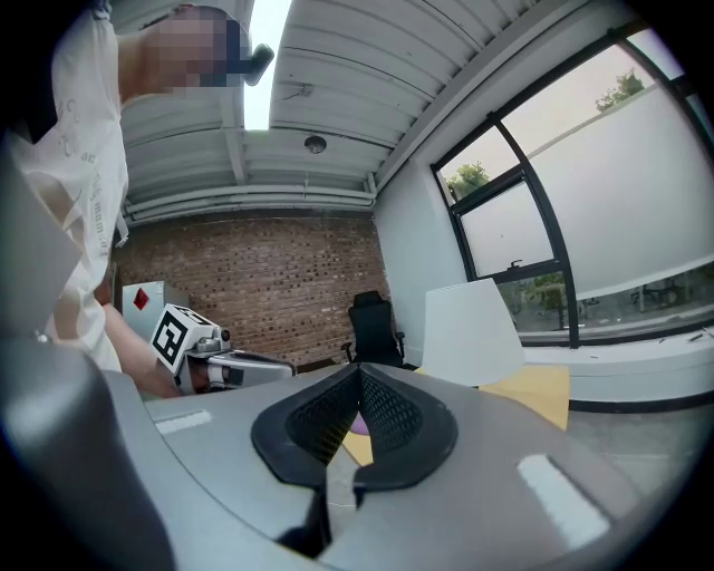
**Which is the far one, the spot at pixel [376, 271] or the shade at [472, 331]?**
The spot at pixel [376, 271] is more distant.

**Which is the far one, the spot at pixel [317, 126] or the spot at pixel [388, 190]?**
The spot at pixel [388, 190] is more distant.

**Which is the far one, the spot at pixel [502, 226] or the spot at pixel [395, 400]?**
The spot at pixel [502, 226] is more distant.

**Which is the far one, the spot at pixel [402, 412] or the spot at pixel [264, 313]?**
The spot at pixel [264, 313] is more distant.

**Length of the straight line joining the spot at pixel [317, 126] and the shade at [472, 331] in feet?**
Best guess: 7.0 ft.

**In the actual world, the spot at pixel [395, 400] is how far from the spot at pixel [264, 313] in feet?**
roughly 6.9 ft

